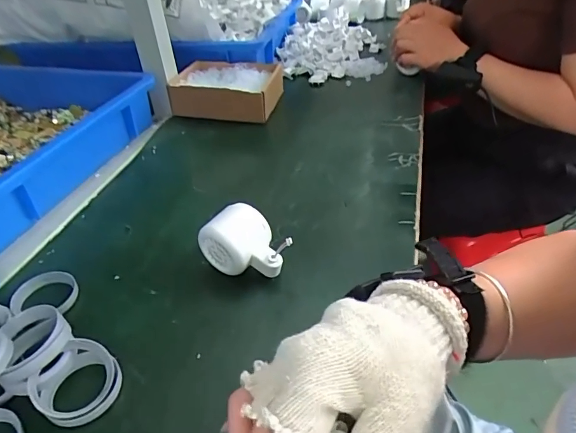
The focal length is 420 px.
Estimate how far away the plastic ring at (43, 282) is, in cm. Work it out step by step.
Edge pixels: (11, 296), (78, 294)
True size ~ 6.7 cm
Size in pixels = sqrt((78 - 11)**2 + (296 - 294)**2) = 67 px
Depth = focal length * true size / size in pixels = 420 * 6.7 / 67 = 42.0 cm
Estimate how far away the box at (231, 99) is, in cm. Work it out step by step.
Edge pixels: (167, 88), (283, 92)
True size ~ 20.2 cm
Size in pixels = sqrt((283 - 167)**2 + (92 - 88)**2) = 116 px
Depth = focal length * true size / size in pixels = 420 * 20.2 / 116 = 73.1 cm
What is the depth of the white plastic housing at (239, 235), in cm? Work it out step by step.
Edge pixels: (211, 218), (279, 274)
True size ~ 8.6 cm
Size in pixels = sqrt((279 - 211)**2 + (274 - 218)**2) = 88 px
Depth = focal length * true size / size in pixels = 420 * 8.6 / 88 = 41.0 cm
